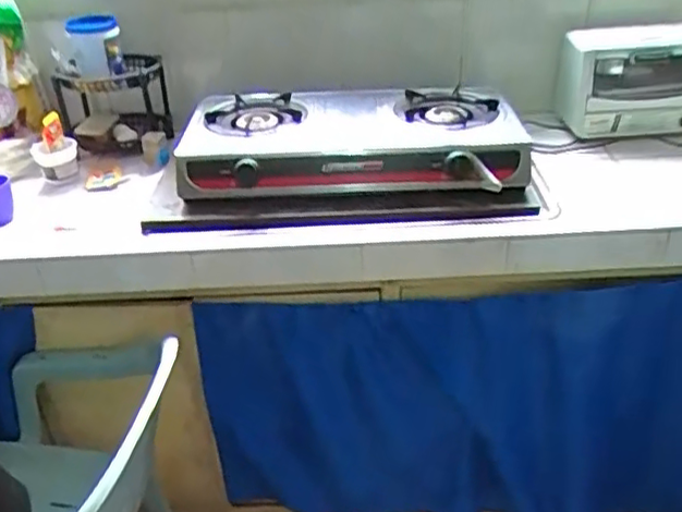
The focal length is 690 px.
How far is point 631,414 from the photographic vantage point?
5.186ft

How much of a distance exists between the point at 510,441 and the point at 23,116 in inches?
52.68

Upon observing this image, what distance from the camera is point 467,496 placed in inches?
65.62

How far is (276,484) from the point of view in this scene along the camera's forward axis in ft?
5.318

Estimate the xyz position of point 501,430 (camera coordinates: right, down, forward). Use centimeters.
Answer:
(37.1, 40.3, 158.4)

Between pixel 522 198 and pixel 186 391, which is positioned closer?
pixel 522 198

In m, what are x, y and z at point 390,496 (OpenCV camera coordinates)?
(0.119, 0.577, 1.651)

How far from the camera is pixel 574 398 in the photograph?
60.85 inches

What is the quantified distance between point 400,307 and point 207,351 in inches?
16.43

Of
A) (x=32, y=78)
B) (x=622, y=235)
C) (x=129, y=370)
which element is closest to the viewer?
(x=622, y=235)

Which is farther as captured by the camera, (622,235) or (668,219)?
(668,219)

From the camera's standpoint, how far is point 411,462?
161.4cm

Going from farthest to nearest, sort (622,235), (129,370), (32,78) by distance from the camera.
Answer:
(32,78) > (129,370) > (622,235)

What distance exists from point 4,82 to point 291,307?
83.2 centimetres

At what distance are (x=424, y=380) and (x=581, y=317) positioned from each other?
0.352 meters

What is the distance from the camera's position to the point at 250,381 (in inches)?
58.29

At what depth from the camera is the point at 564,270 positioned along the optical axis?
130.6 cm

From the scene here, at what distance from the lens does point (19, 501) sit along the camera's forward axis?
33.6 cm

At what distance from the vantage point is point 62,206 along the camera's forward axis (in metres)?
1.451

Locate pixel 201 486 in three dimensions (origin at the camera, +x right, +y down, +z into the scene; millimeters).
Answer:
(-334, 550, 1639)

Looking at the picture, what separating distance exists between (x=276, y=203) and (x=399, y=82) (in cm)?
34.8

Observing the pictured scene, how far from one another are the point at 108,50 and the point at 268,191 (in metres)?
0.538

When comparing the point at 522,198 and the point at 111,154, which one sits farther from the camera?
the point at 111,154
